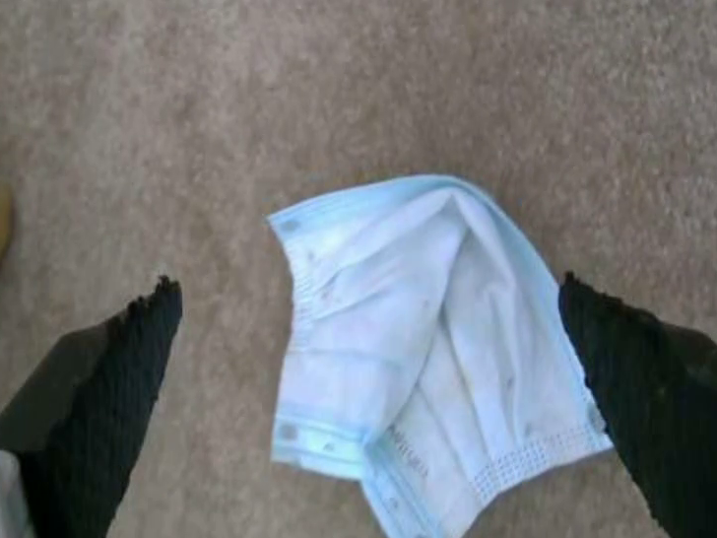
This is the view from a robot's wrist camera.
[request] In three-dimensional space, how far apart are the pale blue-white face mask at [421, 361] and the spot at pixel [387, 83]? Reply in plain English.
[reply] Just about 9.4 centimetres.
[request] Let me know the depth of the pale blue-white face mask at [421, 361]. Reply in plain English.
[reply] Close to 19.0 centimetres.
[request] Say the depth of the spot at pixel [239, 2]. Reply in plain English.
[reply] 24.1 centimetres or so.
